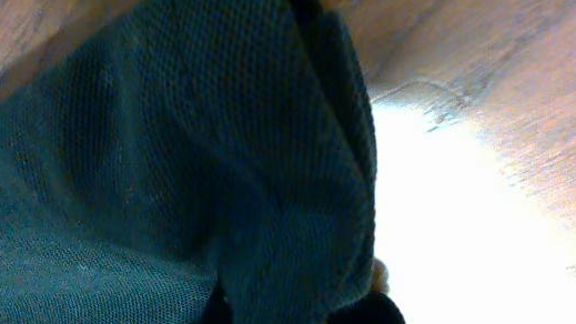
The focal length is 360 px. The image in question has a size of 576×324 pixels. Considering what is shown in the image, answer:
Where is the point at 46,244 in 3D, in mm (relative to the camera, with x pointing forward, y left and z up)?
(87, 62, -21)

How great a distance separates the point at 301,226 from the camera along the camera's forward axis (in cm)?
7.7

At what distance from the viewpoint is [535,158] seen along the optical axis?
0.081 m

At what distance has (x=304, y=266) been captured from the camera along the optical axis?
0.075m

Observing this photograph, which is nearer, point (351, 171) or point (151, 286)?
point (351, 171)

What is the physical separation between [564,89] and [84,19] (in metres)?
0.091

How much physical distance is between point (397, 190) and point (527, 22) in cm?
4.0

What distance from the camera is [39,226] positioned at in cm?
8.4

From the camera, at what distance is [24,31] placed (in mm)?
66

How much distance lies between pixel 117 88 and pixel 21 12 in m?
0.022

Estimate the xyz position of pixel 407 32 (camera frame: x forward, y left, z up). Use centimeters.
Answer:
(6.7, -2.1, 2.3)

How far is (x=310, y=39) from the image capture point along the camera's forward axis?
6.4 centimetres

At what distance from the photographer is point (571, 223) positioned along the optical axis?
3.54 inches

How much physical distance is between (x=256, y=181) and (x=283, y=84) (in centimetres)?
2.2

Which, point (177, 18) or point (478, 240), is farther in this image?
point (478, 240)

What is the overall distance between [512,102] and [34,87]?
9.6cm

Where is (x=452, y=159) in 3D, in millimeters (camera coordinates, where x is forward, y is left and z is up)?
(81, -35, 1)

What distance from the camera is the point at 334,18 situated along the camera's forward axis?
63mm

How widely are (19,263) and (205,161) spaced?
0.210 feet

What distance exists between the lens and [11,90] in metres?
0.071
